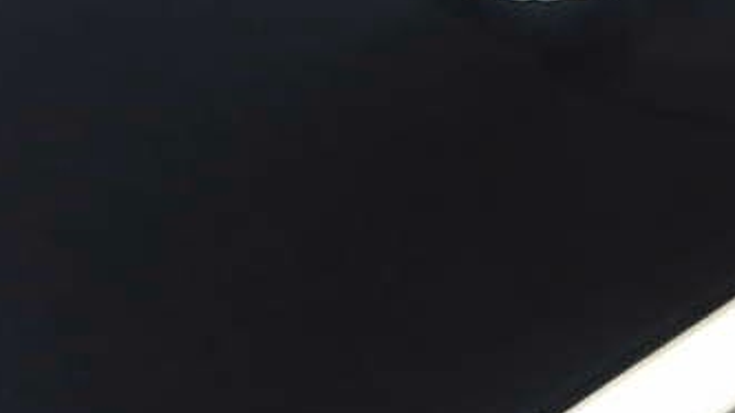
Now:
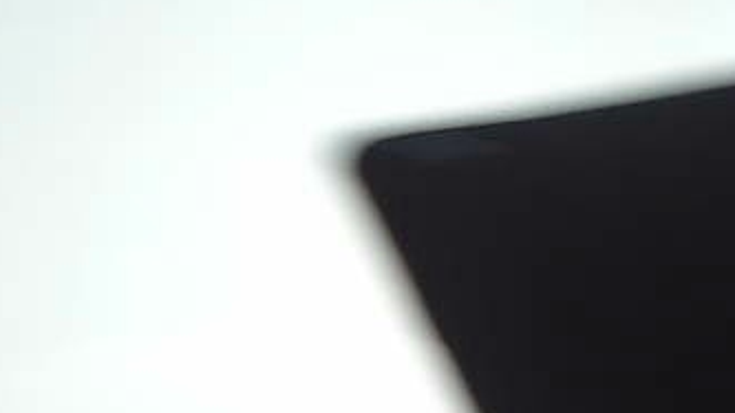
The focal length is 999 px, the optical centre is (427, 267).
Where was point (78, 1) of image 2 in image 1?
out of view
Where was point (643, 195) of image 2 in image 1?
[136, 20]
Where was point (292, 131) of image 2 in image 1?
out of view
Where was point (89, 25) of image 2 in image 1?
out of view
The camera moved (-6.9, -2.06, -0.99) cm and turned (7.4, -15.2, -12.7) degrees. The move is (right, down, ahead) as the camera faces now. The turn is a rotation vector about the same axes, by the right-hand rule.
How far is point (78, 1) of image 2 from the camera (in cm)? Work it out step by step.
In image 1: out of view, so can't triangulate
Estimated depth ≈ 51.9 cm
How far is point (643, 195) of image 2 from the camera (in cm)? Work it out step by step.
In image 1: (136, 20)
Lens distortion: small
Corrected for the turn = (136, 20) rotated by (-7.4, 15.2, 12.7) degrees = (454, 133)
Disparity in x = 454 − 643 = -189 px
Pixels from centre = 454 − 427 = 27 px
Depth = (focal length × move right − pixels from centre × move ahead) ÷ disparity = (999 × (-6.9) − 27 × (-0.99)) ÷ (-189) = (-6893.1 − (-26.73)) ÷ (-189) = -6866.37 ÷ (-189) = 36.3 cm
